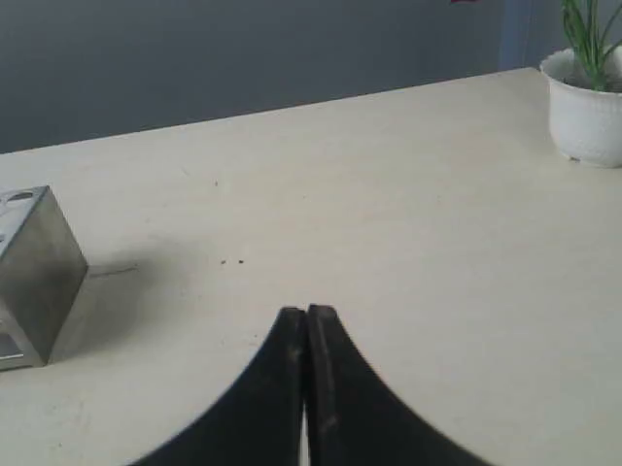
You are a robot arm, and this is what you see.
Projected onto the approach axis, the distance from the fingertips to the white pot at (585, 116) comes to 12.9 inches.
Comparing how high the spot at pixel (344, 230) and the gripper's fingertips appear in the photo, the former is higher.
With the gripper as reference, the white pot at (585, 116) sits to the right.
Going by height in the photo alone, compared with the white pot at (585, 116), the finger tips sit lower.
